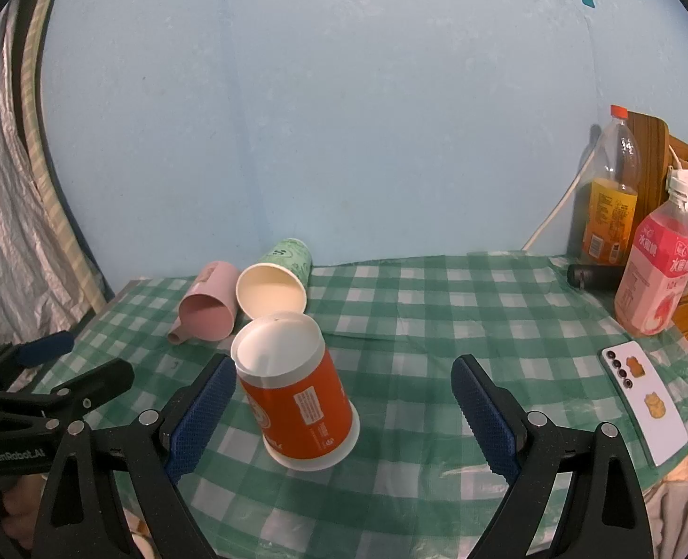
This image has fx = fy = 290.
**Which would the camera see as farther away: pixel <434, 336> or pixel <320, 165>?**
pixel <320, 165>

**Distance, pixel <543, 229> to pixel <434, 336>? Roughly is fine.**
11 in

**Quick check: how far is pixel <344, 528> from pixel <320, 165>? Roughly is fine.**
16 in

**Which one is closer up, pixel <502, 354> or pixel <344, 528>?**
pixel <344, 528>

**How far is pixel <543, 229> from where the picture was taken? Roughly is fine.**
15 in

